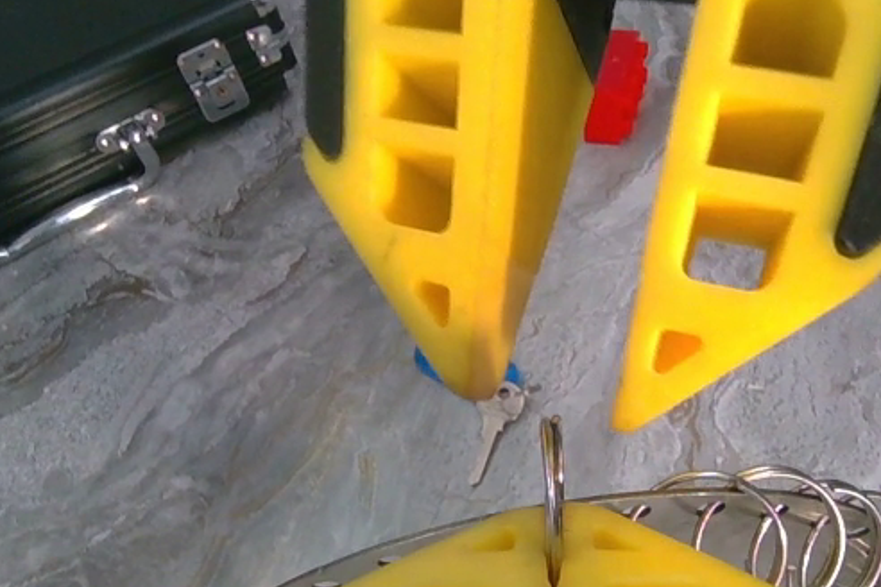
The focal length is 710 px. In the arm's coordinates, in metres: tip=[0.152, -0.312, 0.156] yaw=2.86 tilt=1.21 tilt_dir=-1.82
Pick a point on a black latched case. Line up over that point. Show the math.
Black latched case: at (110, 43)
Going straight down, the gripper lands: below the image
Offset right in the image ~ -0.233 m
Offset up in the image ~ 0.298 m
Image right, in the arm's axes = (cos(yaw), sin(yaw)) = (cos(2.86), sin(2.86)) = (-0.961, 0.278)
Image up, in the arm's axes = (-sin(yaw), cos(yaw)) = (-0.278, -0.961)
Move = offset right * image right + offset up * image up = -0.233 * (-0.961, 0.278) + 0.298 * (-0.278, -0.961) = (0.141, -0.351) m
New position = tip + move = (0.152, -0.312) + (0.141, -0.351) = (0.293, -0.663) m
Distance to move = sqrt(0.141**2 + (-0.351)**2) = 0.378 m
Already lined up (within 0.02 m)? 0.378 >= 0.02, so no
